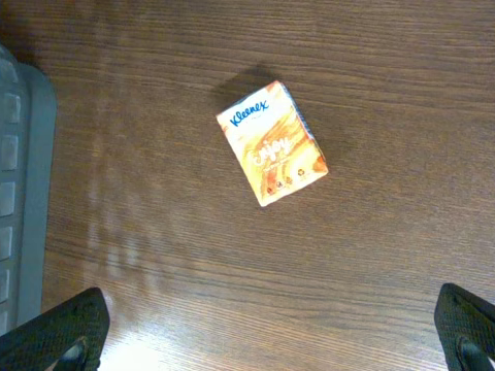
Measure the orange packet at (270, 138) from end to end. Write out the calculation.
Actual size ≈ 7.3 cm
Edge pixels: (249, 96), (297, 190)
Size in the image = √((297 − 249)² + (190 − 96)²) = 106 px
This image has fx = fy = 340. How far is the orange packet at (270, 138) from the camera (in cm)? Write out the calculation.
Distance from the camera = focal length × actual size / size in the image = 340 × 7.3 / 106 = 23.4 cm
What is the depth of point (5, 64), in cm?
24.7
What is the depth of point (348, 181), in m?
0.250
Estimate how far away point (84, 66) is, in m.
0.293
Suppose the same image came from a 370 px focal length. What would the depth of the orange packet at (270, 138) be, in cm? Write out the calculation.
Distance from the camera = focal length × actual size / size in the image = 370 × 7.3 / 106 = 25.5 cm
